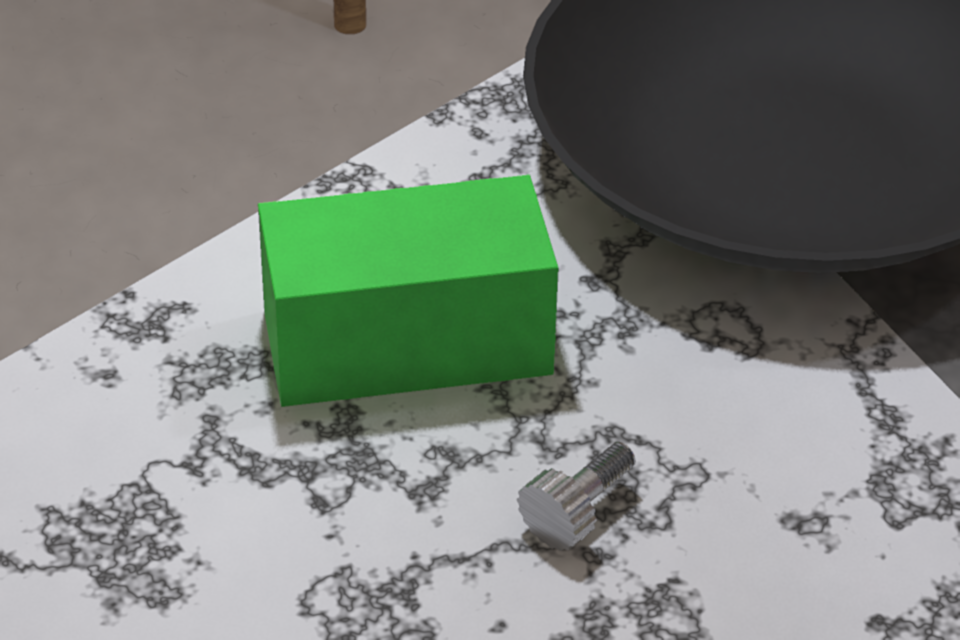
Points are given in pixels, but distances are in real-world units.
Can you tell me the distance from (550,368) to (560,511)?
6.4 centimetres

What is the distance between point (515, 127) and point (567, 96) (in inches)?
0.96

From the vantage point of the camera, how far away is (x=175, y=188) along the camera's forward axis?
2.012 metres

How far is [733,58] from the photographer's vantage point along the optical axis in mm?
765

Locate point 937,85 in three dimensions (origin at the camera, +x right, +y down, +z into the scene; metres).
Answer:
(0.135, -0.069, 0.751)

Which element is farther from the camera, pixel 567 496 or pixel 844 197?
pixel 844 197

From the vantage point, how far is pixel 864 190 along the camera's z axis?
0.723m

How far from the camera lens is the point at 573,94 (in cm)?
73.3

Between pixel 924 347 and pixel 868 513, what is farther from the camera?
pixel 924 347

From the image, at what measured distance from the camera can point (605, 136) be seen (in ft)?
2.397

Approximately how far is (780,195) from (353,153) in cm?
134.4

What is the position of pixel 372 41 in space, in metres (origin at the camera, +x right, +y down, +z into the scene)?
(-0.091, -0.237, 2.157)

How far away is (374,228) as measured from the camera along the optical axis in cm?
65.5

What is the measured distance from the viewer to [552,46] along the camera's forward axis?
2.408ft

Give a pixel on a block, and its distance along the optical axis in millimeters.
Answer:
(408, 289), 641 millimeters

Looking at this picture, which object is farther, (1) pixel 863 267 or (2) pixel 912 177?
(2) pixel 912 177

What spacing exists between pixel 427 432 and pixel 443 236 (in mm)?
51

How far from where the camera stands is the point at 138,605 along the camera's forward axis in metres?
0.612
